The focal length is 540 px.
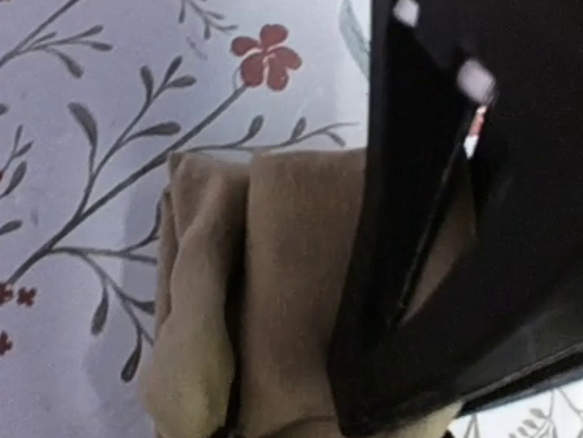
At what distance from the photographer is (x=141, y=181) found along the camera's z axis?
0.109 meters

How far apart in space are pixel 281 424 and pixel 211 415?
0.012m

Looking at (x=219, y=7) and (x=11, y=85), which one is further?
(x=219, y=7)

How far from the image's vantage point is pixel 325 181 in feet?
0.311

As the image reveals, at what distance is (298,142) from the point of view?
124 mm

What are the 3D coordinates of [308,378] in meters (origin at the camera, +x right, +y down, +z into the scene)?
(0.003, 0.027, 0.089)

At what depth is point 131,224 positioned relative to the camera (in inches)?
4.19

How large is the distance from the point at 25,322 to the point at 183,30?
7.3cm

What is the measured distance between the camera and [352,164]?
0.096m

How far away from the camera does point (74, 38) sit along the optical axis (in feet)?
0.355

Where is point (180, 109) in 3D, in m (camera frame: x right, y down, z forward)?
(-0.025, -0.024, 0.115)

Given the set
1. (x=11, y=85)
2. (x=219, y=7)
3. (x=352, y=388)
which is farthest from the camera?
(x=219, y=7)

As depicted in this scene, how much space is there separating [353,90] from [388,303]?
0.233 feet

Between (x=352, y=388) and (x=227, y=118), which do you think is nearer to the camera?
(x=352, y=388)

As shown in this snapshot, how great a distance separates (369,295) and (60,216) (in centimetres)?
6.3

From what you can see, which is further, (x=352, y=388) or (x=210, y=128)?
(x=210, y=128)

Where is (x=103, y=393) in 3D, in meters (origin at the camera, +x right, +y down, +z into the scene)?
(-0.037, 0.034, 0.098)

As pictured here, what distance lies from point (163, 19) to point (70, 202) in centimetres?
4.8

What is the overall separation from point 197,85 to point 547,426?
13.2 centimetres

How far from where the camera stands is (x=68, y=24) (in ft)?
0.355

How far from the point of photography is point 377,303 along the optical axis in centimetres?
7.8

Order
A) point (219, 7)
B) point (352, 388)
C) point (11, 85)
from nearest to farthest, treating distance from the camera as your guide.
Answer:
point (352, 388), point (11, 85), point (219, 7)

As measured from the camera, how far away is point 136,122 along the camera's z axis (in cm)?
11.1
